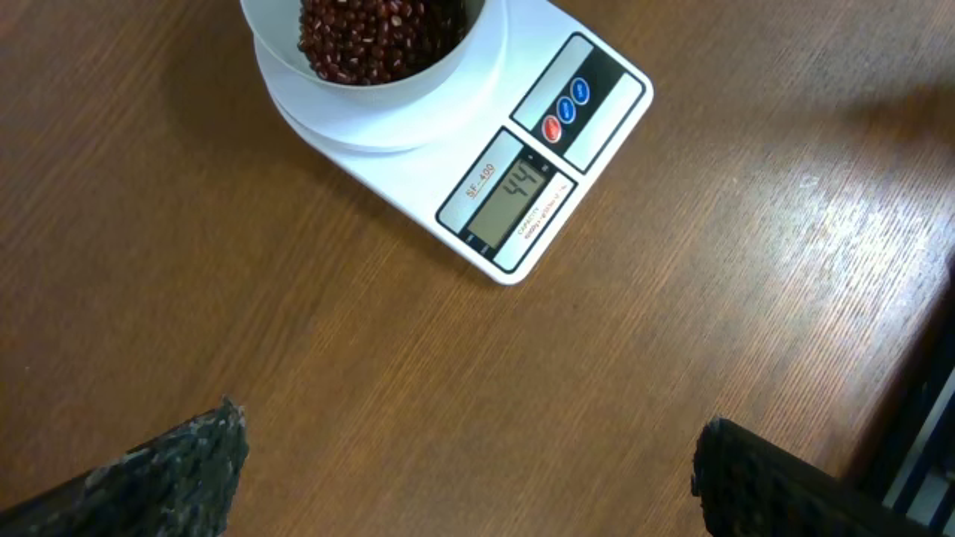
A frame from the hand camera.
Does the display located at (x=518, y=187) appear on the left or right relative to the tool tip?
Right.

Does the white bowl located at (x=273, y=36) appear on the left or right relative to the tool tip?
Left.

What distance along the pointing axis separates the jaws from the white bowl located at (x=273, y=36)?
Still 0.19 meters.

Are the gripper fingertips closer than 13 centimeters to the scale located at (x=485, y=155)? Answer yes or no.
No

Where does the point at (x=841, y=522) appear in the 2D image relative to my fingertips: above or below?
In the 2D image, the point at (x=841, y=522) is below the fingertips.

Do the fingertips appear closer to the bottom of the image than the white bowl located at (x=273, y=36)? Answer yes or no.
Yes.

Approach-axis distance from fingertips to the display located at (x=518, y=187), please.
I'd say 0.20 meters.

